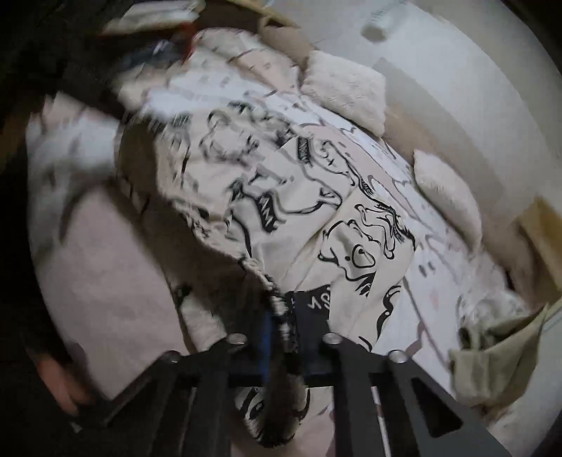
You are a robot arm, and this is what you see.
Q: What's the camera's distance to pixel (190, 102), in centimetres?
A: about 29.5 cm
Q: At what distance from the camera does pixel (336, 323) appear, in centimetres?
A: about 15.4 cm
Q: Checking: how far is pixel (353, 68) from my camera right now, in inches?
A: about 27.0 in
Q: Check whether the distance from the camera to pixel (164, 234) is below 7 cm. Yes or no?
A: no
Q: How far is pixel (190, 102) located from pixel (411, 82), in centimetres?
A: about 125.6 cm
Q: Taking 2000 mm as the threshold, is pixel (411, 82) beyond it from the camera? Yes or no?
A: no
